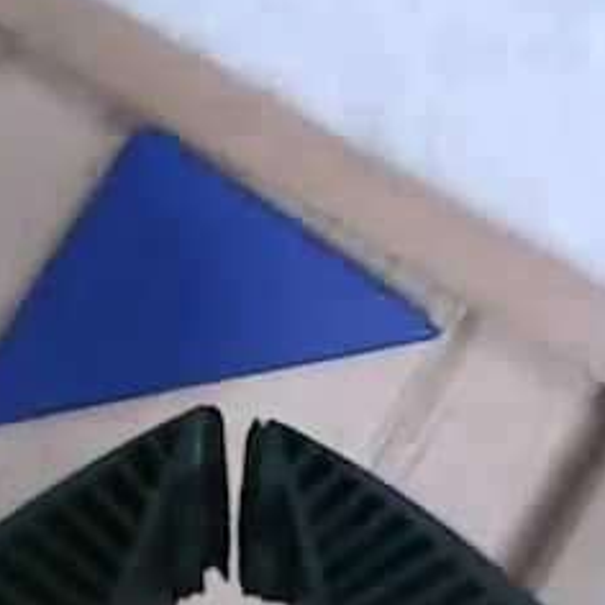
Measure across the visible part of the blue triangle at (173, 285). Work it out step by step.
Real span ~ 3.5 cm
Opposite edges: (143, 128), (193, 385)
Span in the image = sqrt((193 - 143)**2 + (385 - 128)**2) = 262 px
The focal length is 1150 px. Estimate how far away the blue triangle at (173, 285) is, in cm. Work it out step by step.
Depth = focal length * real span / span in the image = 1150 * 3.5 / 262 = 15.4 cm
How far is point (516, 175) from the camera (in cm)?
15.4
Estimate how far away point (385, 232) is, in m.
0.154
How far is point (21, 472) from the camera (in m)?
0.159
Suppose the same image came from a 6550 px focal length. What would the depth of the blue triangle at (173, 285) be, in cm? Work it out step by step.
Depth = focal length * real span / span in the image = 6550 * 3.5 / 262 = 87.5 cm
